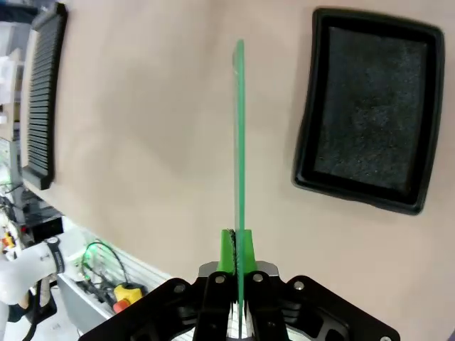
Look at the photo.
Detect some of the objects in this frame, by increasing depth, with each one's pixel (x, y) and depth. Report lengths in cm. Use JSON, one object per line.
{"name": "black plastic tray", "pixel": [369, 131], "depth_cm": 22.6}
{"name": "black ribbed rack", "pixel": [50, 25], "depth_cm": 47.6}

